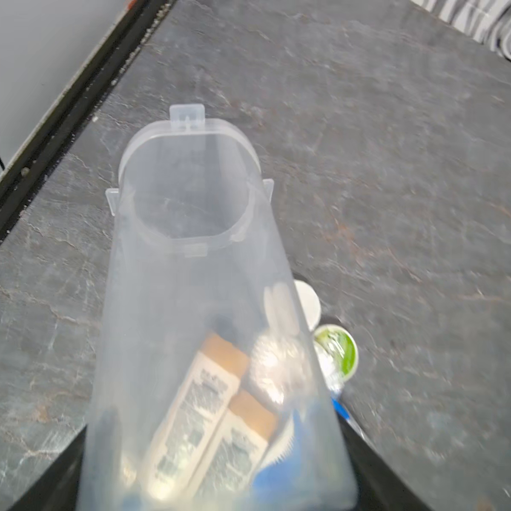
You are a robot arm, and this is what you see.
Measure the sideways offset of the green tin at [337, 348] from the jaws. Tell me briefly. From here, 107 mm to the right.
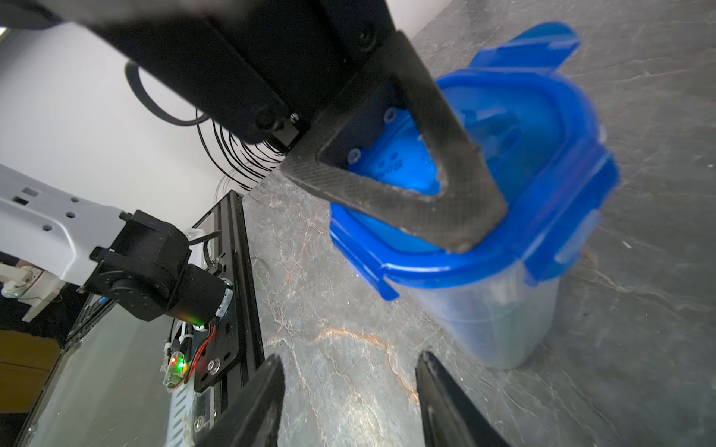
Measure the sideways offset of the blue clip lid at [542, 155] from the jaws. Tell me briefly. From here, 52 mm to the right.
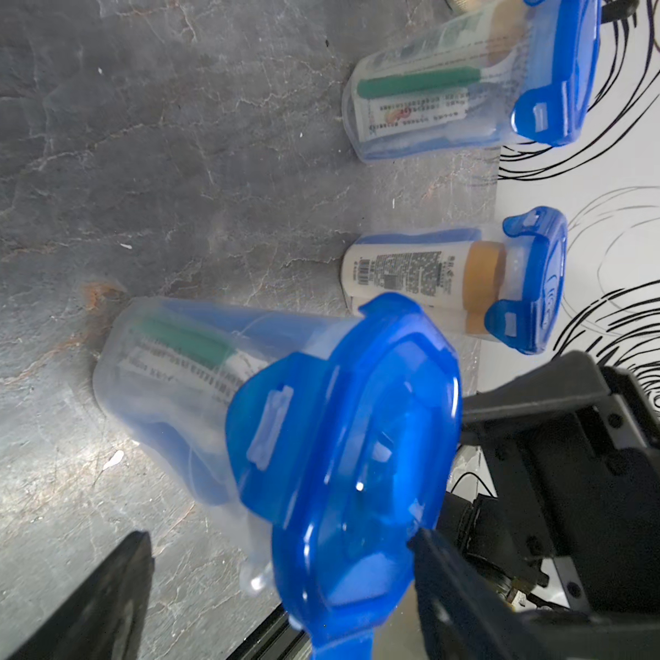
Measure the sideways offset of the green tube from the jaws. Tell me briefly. From here, 92 mm to the right.
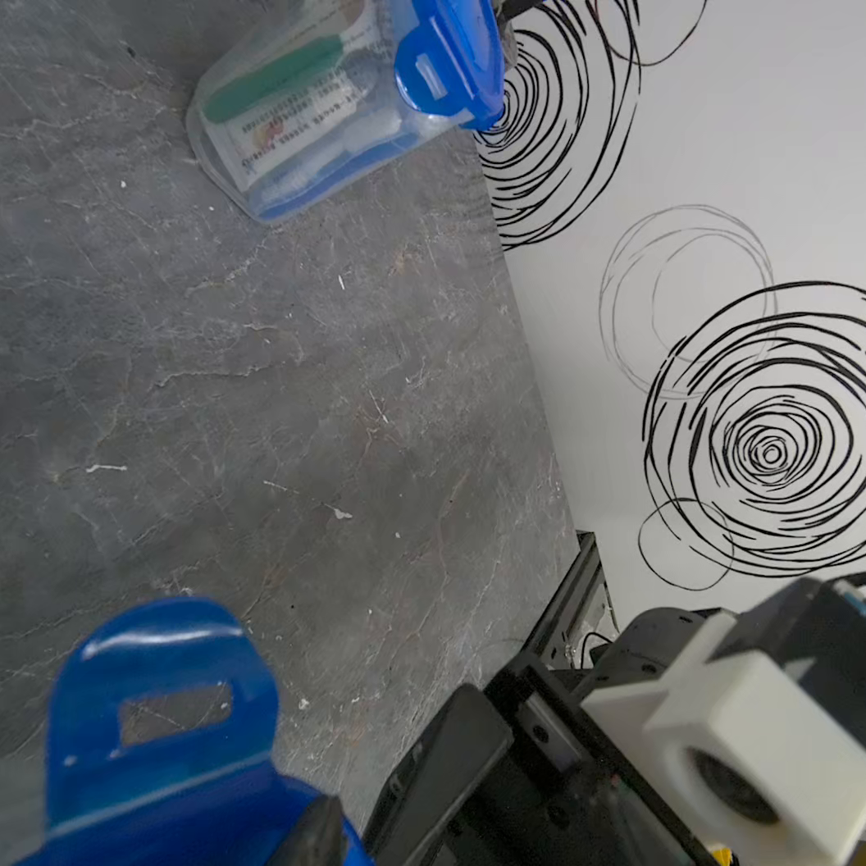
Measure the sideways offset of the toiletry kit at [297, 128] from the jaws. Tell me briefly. From here, 80 mm to the left.
